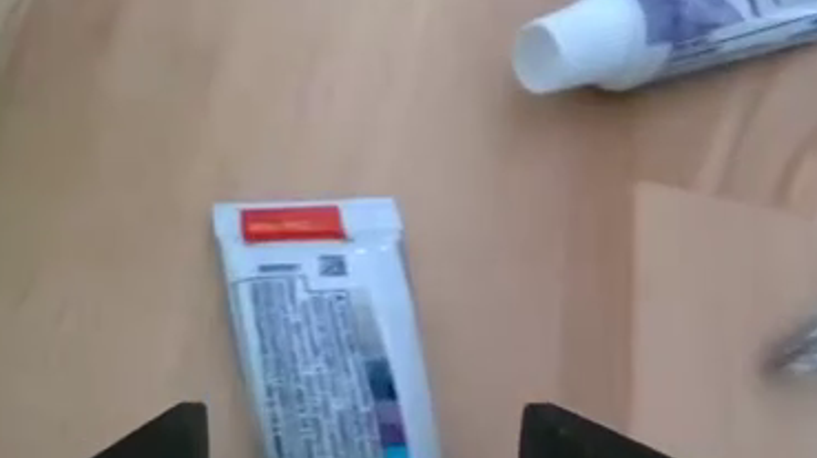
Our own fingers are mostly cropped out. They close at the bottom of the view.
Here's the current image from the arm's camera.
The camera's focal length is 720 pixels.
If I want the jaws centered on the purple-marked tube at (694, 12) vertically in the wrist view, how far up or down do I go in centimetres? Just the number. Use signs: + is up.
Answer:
+6.5
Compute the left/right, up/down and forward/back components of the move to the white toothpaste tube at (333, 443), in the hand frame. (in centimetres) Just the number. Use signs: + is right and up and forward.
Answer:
-0.6, -0.4, +0.6
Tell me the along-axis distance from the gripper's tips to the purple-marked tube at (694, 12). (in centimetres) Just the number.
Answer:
7.0
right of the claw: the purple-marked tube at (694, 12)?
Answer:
yes
